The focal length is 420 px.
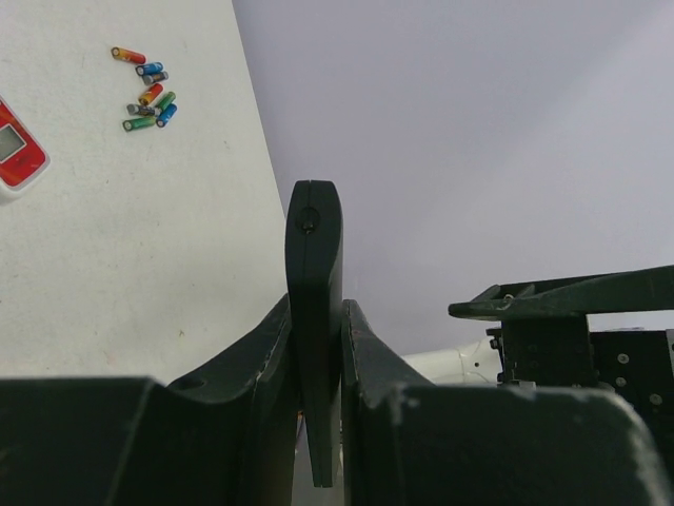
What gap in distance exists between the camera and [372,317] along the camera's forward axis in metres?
0.870

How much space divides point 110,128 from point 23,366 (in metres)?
0.226

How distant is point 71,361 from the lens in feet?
0.984

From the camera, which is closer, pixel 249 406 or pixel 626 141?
pixel 249 406

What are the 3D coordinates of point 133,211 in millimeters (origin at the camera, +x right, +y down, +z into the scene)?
(-194, -44, 396)

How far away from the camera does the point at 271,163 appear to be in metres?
0.801

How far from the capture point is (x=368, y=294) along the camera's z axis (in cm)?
86.1

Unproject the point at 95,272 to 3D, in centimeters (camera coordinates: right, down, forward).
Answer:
(-19.6, 1.2, 33.6)

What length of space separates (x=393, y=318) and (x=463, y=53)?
522 mm

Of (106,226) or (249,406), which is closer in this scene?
(249,406)

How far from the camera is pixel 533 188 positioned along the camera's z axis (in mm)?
768

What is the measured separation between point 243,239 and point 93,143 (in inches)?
11.09

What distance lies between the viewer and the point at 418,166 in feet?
2.601

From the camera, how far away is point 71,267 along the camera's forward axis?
315mm

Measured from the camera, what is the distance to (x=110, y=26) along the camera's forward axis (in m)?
0.412

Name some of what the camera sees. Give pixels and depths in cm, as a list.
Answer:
- batteries (146,95): 43.8 cm

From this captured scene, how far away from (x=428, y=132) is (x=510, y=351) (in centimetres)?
59.9

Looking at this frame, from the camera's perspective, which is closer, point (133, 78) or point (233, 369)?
point (233, 369)
